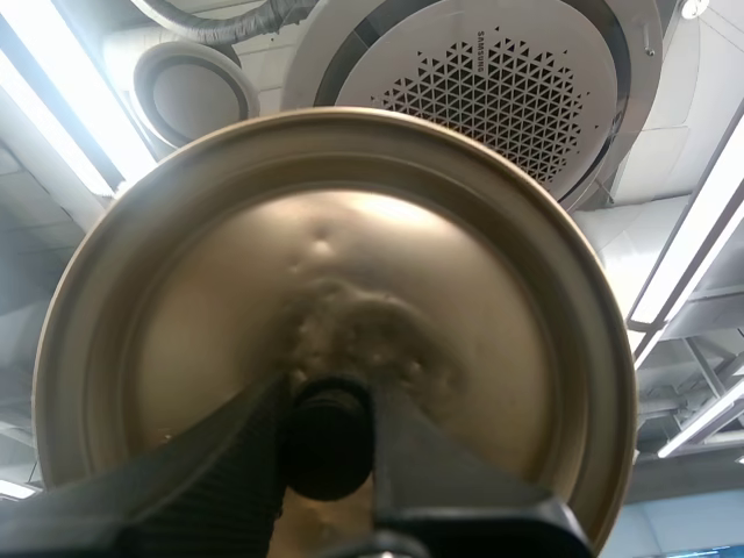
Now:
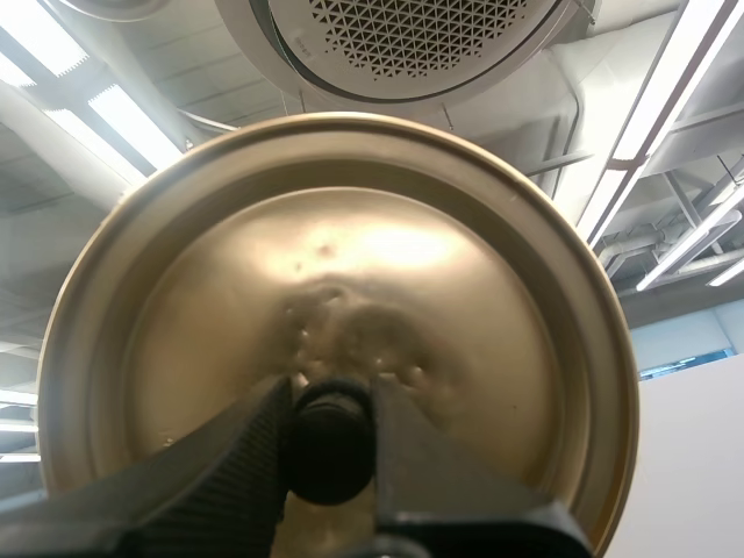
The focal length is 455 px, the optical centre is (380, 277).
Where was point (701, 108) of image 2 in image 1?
[718, 283]
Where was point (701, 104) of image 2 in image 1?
[718, 279]
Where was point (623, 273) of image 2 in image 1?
[643, 435]
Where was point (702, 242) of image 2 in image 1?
[727, 413]
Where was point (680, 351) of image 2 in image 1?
[711, 536]
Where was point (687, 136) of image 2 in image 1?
[706, 307]
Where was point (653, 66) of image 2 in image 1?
[670, 242]
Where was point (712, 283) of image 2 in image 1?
[740, 459]
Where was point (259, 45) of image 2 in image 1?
hidden
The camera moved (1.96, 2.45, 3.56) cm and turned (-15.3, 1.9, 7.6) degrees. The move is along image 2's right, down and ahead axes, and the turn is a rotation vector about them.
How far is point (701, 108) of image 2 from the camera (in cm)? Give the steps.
Match in image 1: (718, 283)
Lens distortion: small
With the camera's turn undone = (718, 283) rotated by (15.3, -1.9, -7.6) degrees = (700, 115)
Shift in y = 115 − 108 = 7 px, too small to triangulate
Depth ≈ 178.2 cm
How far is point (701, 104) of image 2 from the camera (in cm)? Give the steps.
Match in image 1: (718, 279)
Lens distortion: small
With the camera's turn undone = (718, 279) rotated by (15.3, -1.9, -7.6) degrees = (700, 111)
Shift in y = 111 − 104 = 7 px, too small to triangulate
Depth ≈ 175.1 cm
